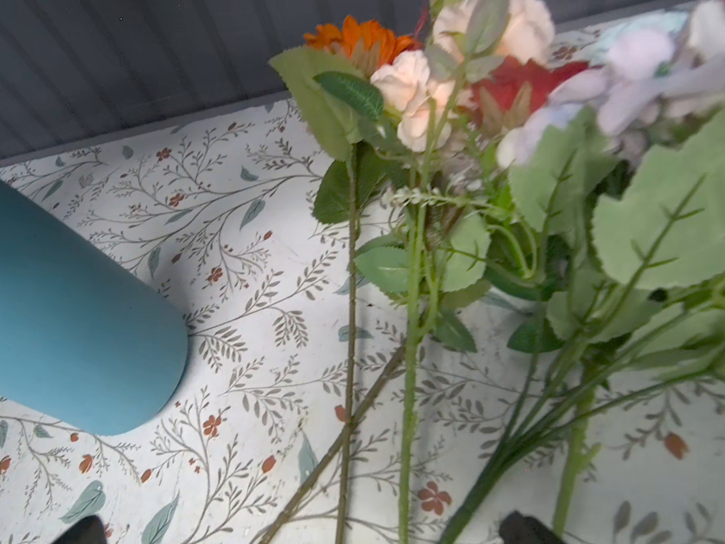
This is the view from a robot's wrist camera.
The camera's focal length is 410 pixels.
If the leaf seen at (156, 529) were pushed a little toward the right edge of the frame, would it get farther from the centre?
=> No.
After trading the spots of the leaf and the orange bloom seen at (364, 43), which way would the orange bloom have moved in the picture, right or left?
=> Left.
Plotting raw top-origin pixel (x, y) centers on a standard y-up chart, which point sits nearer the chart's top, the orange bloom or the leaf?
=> The leaf.
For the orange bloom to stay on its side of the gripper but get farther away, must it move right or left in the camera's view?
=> Right.
